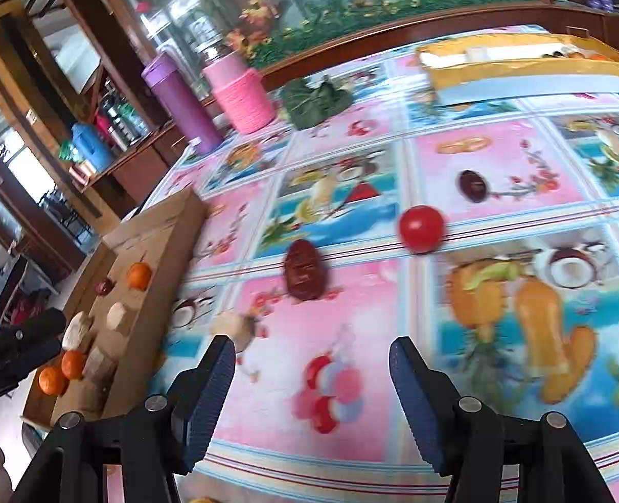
Question: How much distance separates the camera from the spot at (145, 365)?
Answer: Estimated at 212 mm.

Question: So how far away from us is the spot at (127, 116) in this picture?
Answer: Roughly 1509 mm.

Question: which of the spot at (148, 43) and the spot at (439, 75) does the camera see from farther away
Answer: The spot at (148, 43) is deeper.

Question: From the camera, how far is the spot at (162, 151)?
Answer: It's roughly 1439 mm from the lens.

Question: distance camera the spot at (482, 384)
Answer: Roughly 121 mm from the viewpoint.

Question: distance the spot at (544, 79) and the spot at (148, 43)
Answer: The distance is about 1630 mm.

Question: Estimate the true distance between the spot at (127, 116) and the spot at (482, 384).
Answer: My estimate is 2007 mm.

Question: Distance of the spot at (544, 79) from the lens?
Answer: 234 mm.

